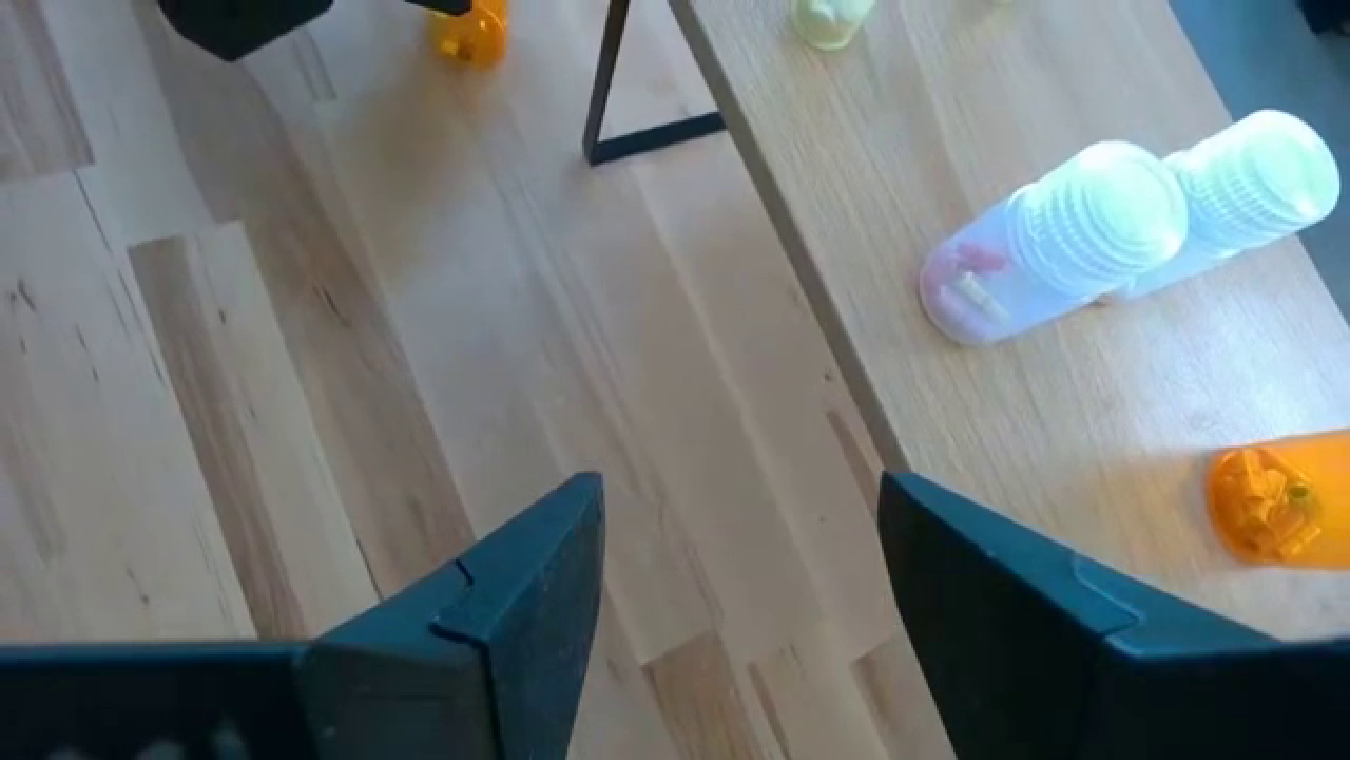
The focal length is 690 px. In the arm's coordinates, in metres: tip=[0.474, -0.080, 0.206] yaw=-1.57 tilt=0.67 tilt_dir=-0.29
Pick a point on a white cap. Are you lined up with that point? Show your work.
White cap: pixel (1100, 222)
Spot straight below the gripper: (604, 546)
Error right in the image ≈ 0.084 m
Error up in the image ≈ 0.064 m
Image right, in the arm's axes = (cos(yaw), sin(yaw)) = (cos(-1.57), sin(-1.57)) = (0.001, -1.000)
Image up, in the arm's axes = (-sin(yaw), cos(yaw)) = (1.000, 0.001)
Move = error right × image right + error up × image up = 0.084 × (0.001, -1.000) + 0.064 × (1.000, 0.001) = (0.064, -0.084) m
New position = tip + move = (0.474, -0.080) + (0.064, -0.084) = (0.538, -0.164) m
Distance to move = √(0.064² + (-0.084)²) = 0.106 m
Lined up (within 0.02 m)? 0.106 ≥ 0.02, so no
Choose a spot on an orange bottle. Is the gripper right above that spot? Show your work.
Orange bottle: pixel (471, 32)
Spot straight below the gripper: (604, 546)
Error right in the image ≈ -0.080 m
Error up in the image ≈ 0.242 m
Image right, in the arm's axes = (cos(yaw), sin(yaw)) = (cos(-1.57), sin(-1.57)) = (0.001, -1.000)
Image up, in the arm's axes = (-sin(yaw), cos(yaw)) = (1.000, 0.001)
Move = error right × image right + error up × image up = -0.080 × (0.001, -1.000) + 0.242 × (1.000, 0.001) = (0.242, 0.080) m
New position = tip + move = (0.474, -0.080) + (0.242, 0.080) = (0.716, 0.000) m
Distance to move = √(0.242² + 0.080²) = 0.255 m
Lined up (within 0.02 m)? 0.255 ≥ 0.02, so no
